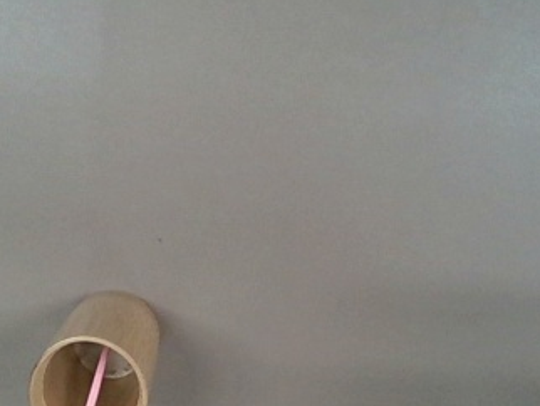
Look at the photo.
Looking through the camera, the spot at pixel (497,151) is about 54.5 cm away.
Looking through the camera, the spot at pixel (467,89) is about 53.7 cm away.
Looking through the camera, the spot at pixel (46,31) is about 50.6 cm away.
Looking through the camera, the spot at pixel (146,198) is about 52.7 cm away.
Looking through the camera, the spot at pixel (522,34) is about 53.6 cm away.
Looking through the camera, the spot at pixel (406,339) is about 55.8 cm away.
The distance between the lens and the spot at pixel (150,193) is 52.7 cm.
